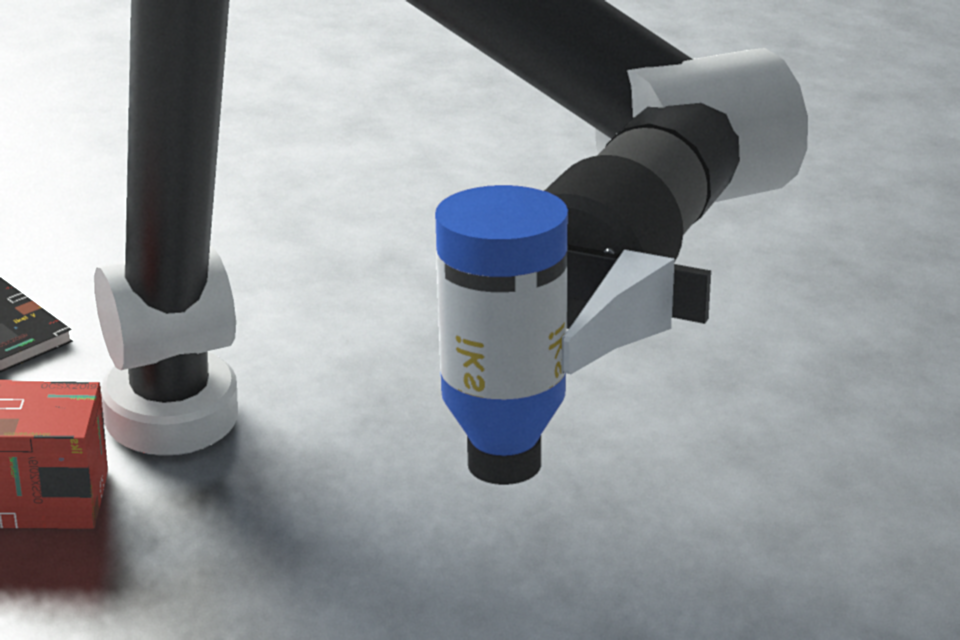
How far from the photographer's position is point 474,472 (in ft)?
2.06

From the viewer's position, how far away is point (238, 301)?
130.4 centimetres

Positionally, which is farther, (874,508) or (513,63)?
(874,508)

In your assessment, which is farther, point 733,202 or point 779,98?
point 733,202

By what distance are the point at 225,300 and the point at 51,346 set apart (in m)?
0.21

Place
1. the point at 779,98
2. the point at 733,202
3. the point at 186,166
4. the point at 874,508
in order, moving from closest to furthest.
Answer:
the point at 779,98, the point at 186,166, the point at 874,508, the point at 733,202

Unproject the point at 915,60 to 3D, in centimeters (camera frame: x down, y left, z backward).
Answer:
(-30.1, -50.4, -181.4)

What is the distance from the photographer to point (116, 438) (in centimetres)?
113.1

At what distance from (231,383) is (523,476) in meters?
0.56

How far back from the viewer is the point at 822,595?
1.04 m

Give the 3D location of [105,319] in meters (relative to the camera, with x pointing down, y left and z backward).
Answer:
(0.000, 0.264, -1.106)

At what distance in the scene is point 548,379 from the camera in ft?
1.96

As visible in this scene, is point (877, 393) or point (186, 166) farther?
point (877, 393)

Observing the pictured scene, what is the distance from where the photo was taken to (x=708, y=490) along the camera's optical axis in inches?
44.44

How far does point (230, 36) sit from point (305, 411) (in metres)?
0.71

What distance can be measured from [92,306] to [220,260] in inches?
9.11

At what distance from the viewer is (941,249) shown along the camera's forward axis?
1444 millimetres

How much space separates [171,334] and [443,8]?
38.6 cm

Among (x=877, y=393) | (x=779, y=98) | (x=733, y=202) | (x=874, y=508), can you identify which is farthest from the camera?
(x=733, y=202)

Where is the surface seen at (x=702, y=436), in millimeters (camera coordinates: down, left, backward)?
(88, -168, -1183)

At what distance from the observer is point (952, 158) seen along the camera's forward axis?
1.60 m

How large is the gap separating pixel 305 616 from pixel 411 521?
0.381 ft

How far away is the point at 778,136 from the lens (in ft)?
2.56
